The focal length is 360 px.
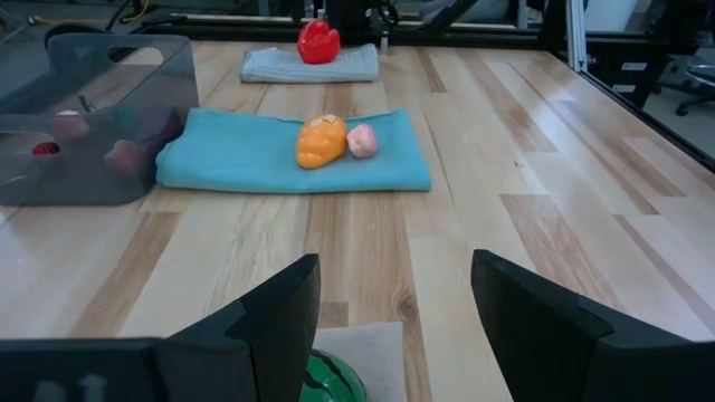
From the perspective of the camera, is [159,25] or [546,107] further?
[159,25]

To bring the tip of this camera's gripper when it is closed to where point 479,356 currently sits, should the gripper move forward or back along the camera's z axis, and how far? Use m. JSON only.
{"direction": "forward", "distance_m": 0.096}

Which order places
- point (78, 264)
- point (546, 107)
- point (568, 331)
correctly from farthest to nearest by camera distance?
point (546, 107), point (78, 264), point (568, 331)

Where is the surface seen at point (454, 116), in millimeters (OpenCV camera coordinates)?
(114, -108, 444)

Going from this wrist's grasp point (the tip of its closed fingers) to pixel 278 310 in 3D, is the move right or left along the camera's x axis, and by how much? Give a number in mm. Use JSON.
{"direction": "left", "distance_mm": 26}

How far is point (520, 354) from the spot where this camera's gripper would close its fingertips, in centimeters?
4.1

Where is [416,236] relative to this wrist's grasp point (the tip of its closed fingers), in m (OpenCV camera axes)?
(0.032, 0.005, 0.169)

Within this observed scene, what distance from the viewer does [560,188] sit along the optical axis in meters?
0.335

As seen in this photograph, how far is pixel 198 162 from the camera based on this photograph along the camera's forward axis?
1.020 feet

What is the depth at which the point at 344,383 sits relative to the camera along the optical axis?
4.93 inches

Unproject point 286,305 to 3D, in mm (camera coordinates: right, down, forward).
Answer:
(-15, 21, 73)

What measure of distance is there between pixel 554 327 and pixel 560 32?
2.492 feet

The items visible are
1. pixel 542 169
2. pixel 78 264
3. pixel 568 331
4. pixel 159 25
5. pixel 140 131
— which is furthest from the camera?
pixel 159 25

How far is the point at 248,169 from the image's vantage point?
319mm

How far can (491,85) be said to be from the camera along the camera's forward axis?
532 millimetres

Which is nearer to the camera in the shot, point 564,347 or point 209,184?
point 564,347

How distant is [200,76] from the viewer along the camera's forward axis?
51.7 cm

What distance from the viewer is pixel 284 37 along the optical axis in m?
0.660

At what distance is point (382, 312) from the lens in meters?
0.226

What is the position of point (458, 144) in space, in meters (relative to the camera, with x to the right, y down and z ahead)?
(0.106, -0.065, 0.392)

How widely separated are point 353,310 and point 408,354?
42 mm

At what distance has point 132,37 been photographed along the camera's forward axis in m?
0.378

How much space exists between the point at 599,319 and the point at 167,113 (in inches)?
14.33

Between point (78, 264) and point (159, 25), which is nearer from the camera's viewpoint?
point (78, 264)

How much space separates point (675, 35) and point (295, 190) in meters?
0.829

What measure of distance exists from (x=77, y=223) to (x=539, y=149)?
433mm

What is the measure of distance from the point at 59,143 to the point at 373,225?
23.4 centimetres
